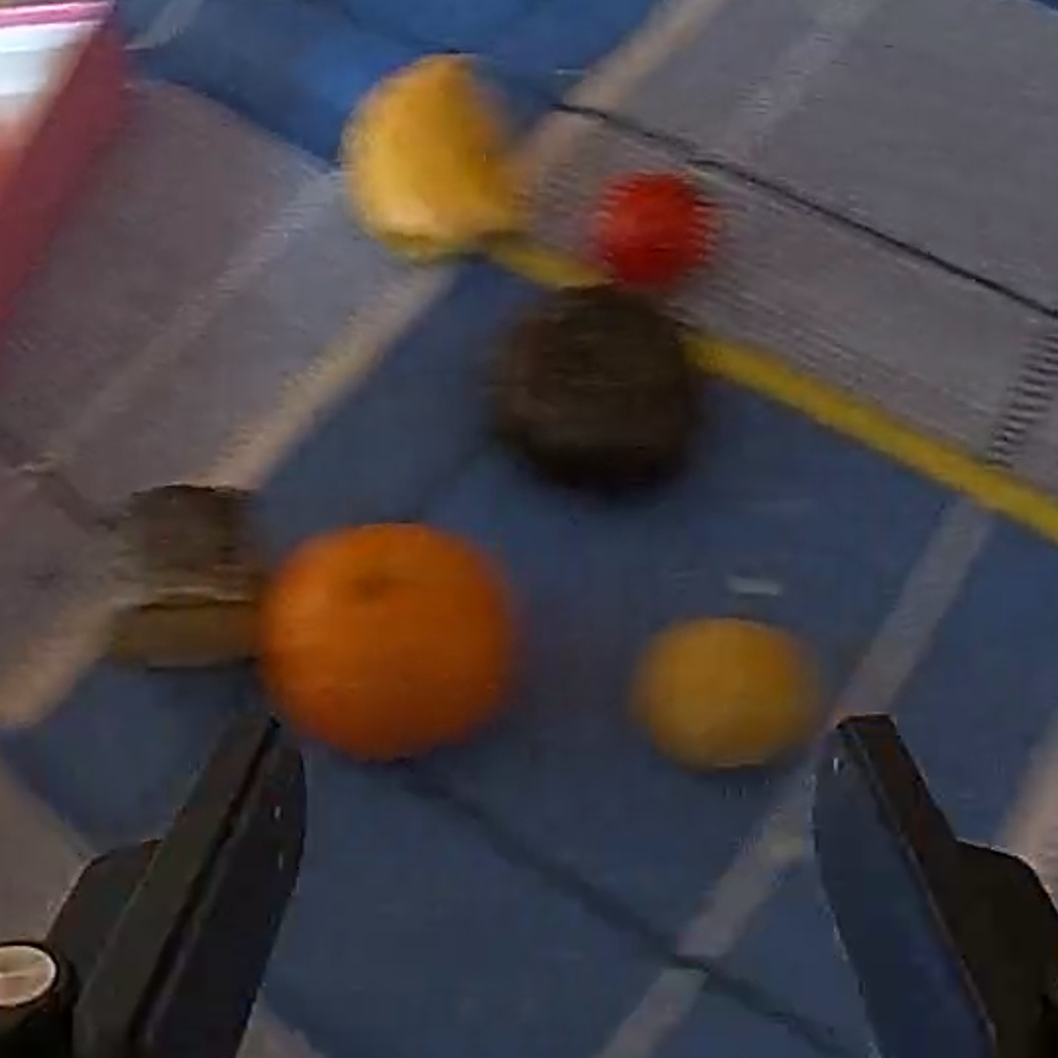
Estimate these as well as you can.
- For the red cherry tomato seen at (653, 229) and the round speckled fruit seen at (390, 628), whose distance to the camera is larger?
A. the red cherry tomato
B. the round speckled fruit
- A.
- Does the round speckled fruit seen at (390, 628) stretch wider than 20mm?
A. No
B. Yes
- B.
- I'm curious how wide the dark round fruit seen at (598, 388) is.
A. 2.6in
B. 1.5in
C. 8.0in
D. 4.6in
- B.
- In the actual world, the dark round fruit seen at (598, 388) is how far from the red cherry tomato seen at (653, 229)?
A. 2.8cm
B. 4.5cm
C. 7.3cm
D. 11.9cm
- B.
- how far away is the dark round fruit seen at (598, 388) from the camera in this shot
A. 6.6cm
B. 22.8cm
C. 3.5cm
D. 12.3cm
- B.
